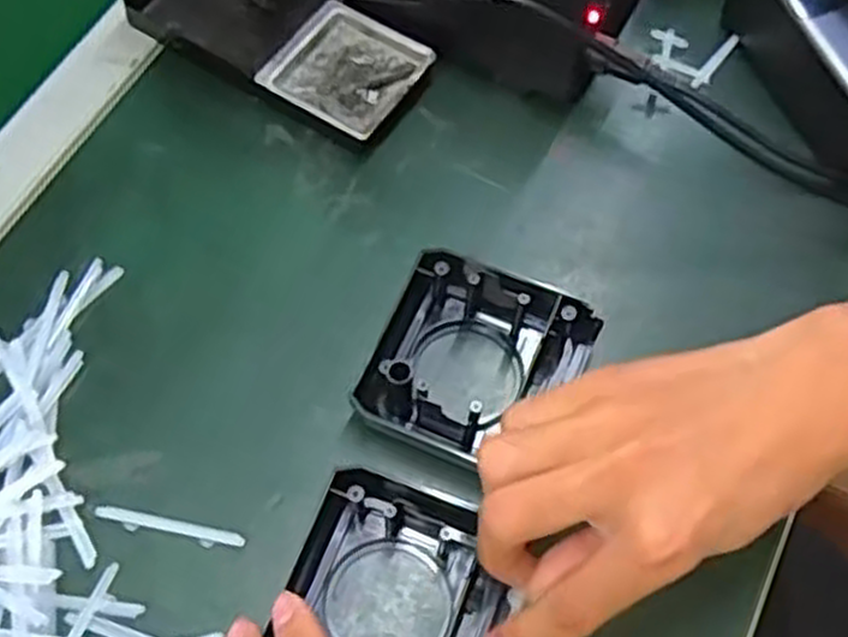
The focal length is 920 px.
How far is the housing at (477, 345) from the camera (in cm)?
41.2
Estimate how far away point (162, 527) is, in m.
0.392
